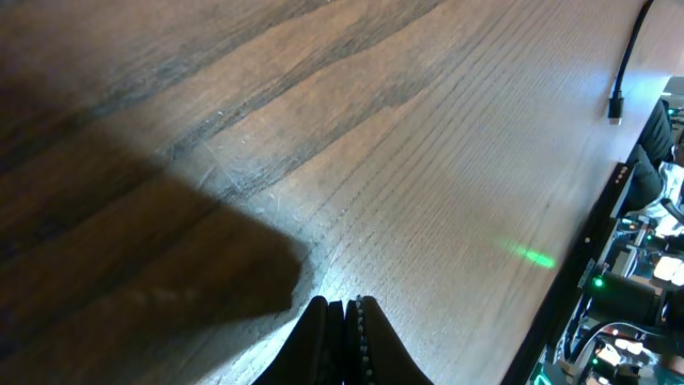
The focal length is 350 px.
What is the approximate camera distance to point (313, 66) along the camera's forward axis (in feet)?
0.253

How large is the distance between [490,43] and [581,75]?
0.149m

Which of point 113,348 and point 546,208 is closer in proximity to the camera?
point 113,348

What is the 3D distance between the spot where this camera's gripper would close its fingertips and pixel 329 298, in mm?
12

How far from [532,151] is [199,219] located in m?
0.198

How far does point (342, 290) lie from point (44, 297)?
0.075m

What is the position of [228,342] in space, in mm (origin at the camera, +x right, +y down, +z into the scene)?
(-28, 36, 84)

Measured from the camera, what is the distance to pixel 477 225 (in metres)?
0.176

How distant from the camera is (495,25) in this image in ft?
0.422

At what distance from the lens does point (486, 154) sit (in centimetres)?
15.8

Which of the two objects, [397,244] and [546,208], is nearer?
[397,244]

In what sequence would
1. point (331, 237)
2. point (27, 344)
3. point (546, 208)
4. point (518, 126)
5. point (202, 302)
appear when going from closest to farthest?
point (27, 344), point (202, 302), point (331, 237), point (518, 126), point (546, 208)

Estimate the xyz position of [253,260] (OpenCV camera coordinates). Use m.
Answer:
(-0.021, 0.016, 0.082)

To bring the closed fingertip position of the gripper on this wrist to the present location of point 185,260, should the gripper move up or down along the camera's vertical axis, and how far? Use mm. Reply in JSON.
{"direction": "up", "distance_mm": 20}

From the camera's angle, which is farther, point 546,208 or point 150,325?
point 546,208

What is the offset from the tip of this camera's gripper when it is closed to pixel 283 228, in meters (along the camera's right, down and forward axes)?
(-0.014, -0.025, -0.010)

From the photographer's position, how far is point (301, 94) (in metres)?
0.077

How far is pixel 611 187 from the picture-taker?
0.495m

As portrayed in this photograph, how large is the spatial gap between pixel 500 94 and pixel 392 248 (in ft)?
0.277

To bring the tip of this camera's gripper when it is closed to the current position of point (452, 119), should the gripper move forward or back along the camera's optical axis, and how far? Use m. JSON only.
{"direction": "forward", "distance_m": 0.032}

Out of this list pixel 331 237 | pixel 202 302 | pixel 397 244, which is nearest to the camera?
pixel 202 302

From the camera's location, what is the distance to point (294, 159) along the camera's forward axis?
0.081 metres

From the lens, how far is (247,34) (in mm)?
65

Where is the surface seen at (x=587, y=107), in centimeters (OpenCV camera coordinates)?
(18.9, -6.7, 26.8)

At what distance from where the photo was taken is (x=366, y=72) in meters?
0.089

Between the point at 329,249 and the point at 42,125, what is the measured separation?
69 millimetres
